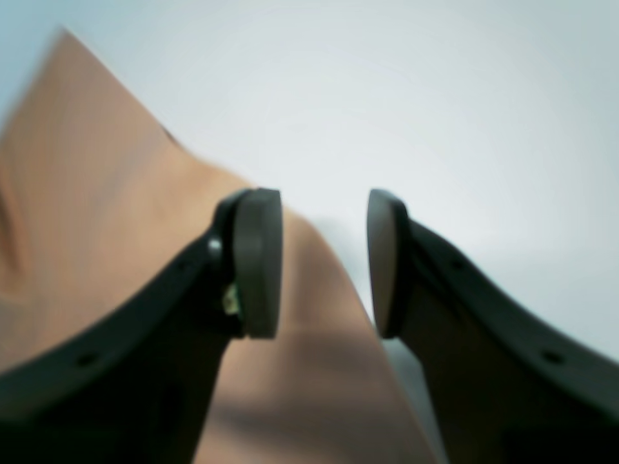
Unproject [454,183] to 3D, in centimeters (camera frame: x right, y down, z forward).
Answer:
(6.7, -2.2, 16.1)

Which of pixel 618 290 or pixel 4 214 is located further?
pixel 4 214

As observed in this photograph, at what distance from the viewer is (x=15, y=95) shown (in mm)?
266

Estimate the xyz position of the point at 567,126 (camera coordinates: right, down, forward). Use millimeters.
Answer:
(113, -46, 150)

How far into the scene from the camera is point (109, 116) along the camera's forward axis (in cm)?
23.4

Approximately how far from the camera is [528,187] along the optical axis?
15.1 centimetres

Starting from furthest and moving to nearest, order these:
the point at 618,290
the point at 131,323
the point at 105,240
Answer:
the point at 105,240, the point at 618,290, the point at 131,323

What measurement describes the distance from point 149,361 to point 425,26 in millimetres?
191

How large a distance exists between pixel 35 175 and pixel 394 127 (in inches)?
9.53

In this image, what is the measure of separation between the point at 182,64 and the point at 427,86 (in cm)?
14.9

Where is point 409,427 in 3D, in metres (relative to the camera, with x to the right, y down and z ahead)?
(0.043, 0.085, 0.151)

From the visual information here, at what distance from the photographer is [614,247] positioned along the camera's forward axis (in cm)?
13.8

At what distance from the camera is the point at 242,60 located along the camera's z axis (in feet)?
0.681

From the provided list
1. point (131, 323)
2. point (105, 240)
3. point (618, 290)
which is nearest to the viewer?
point (131, 323)

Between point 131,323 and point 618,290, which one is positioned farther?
point 618,290

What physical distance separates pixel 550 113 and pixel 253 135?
0.477ft

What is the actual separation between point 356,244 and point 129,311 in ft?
0.384

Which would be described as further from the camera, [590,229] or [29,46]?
[29,46]

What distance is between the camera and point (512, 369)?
0.172ft

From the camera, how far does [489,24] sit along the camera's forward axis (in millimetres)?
166

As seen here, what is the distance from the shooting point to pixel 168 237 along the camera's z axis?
0.206 m

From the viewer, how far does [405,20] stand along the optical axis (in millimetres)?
180

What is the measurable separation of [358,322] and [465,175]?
84 mm
